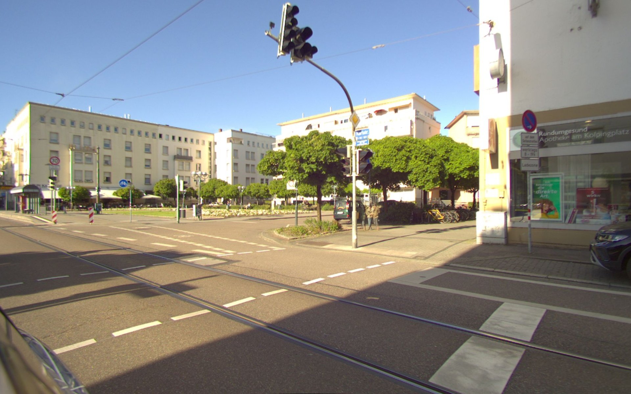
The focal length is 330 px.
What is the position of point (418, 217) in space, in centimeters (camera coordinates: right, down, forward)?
(676, 131, 2059)

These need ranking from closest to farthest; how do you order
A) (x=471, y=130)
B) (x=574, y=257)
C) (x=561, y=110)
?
(x=574, y=257)
(x=561, y=110)
(x=471, y=130)

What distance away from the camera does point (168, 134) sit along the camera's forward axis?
75635mm

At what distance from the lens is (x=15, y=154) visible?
62.4m

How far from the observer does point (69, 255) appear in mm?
9276

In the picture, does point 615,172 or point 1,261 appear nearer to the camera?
point 1,261

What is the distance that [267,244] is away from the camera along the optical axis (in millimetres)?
11615

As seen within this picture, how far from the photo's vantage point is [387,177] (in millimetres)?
20909

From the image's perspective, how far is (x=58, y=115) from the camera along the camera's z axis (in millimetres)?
60067

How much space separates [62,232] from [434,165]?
20.4 metres

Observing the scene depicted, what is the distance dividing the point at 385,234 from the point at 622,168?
24.3 feet

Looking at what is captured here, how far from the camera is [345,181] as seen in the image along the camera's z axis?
18510 mm

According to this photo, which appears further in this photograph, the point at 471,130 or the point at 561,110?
the point at 471,130

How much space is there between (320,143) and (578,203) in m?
9.04

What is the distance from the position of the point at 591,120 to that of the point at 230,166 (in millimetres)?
75289

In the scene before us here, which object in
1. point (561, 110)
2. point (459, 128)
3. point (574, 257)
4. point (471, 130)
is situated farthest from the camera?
point (459, 128)

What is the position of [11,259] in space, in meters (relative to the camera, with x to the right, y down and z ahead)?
(-7.68, 1.59, 8.41)

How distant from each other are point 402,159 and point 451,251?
1067 centimetres

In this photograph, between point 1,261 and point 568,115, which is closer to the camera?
point 1,261

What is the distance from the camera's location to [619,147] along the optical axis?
28.2ft

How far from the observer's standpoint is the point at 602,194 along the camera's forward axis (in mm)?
9177

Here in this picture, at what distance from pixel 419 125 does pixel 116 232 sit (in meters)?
49.1

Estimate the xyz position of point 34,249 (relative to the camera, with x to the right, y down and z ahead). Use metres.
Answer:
(-8.94, 1.67, 10.61)
